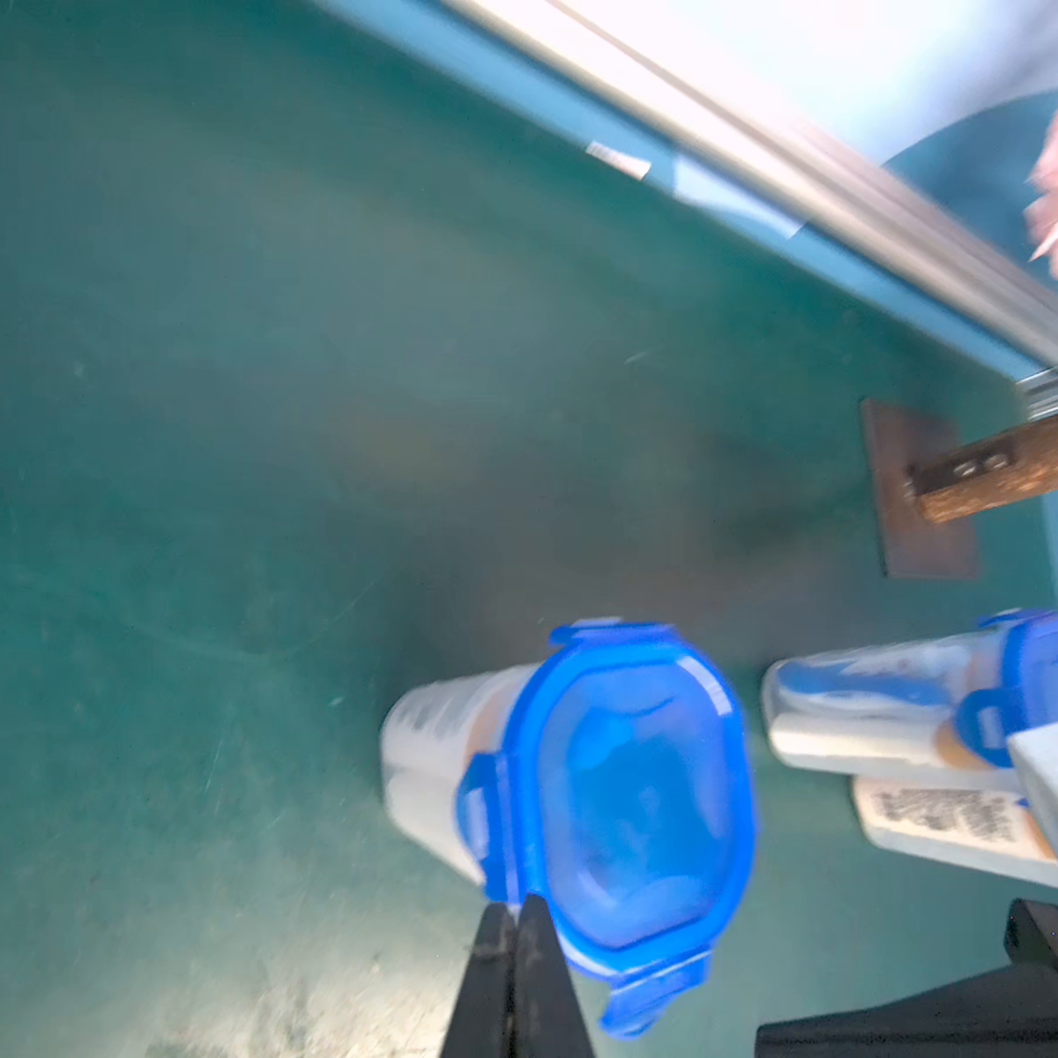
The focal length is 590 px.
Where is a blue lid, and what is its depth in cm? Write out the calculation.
Pixel: (605, 813)
Opposite edges: (523, 691), (725, 925)
Apparent size = √((725 - 523)² + (925 - 691)²) = 309 px
True size ≈ 8.4 cm
Distance from the camera = focal length · true size / apparent size = 590 · 8.4 / 309 = 16.0 cm
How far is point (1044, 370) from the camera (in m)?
0.601
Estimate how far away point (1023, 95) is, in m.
0.364
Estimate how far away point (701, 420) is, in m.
0.394
